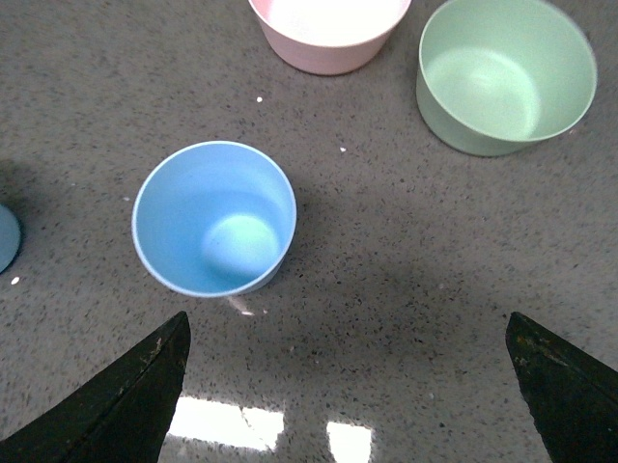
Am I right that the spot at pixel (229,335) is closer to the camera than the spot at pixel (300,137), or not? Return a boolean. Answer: True
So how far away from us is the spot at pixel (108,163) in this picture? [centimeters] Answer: 27.2
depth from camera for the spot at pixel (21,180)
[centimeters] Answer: 26.6
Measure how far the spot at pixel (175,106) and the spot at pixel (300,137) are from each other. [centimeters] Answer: 9.7
